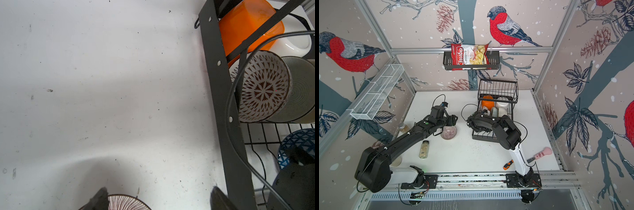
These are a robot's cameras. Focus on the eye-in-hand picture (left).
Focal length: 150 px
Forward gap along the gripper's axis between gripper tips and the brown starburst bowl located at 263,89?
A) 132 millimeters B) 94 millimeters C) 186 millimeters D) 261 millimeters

C) 186 millimeters

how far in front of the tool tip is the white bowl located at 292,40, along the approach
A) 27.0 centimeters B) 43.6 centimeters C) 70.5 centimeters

A) 27.0 centimeters

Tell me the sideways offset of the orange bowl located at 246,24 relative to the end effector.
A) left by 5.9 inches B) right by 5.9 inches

B) right by 5.9 inches

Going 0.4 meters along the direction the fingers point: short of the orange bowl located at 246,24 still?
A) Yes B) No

B) No

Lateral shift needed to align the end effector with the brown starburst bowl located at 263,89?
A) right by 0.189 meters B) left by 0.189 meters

A) right by 0.189 meters

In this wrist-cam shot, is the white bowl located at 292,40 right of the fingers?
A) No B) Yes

B) Yes

